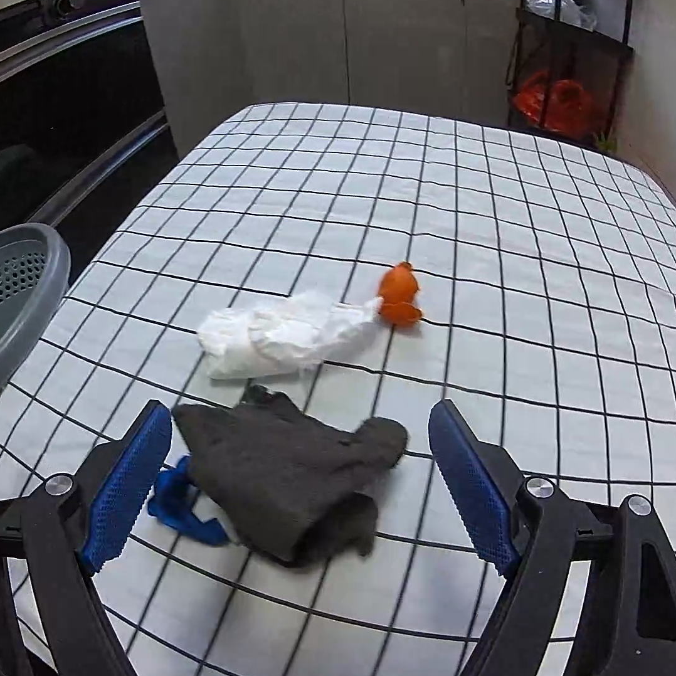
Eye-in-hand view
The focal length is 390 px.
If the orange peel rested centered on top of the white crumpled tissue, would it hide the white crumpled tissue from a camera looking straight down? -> No
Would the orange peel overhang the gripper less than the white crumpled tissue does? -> Yes
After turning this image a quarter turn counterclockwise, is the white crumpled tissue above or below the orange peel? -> Below
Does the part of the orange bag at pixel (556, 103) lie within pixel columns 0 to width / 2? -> No
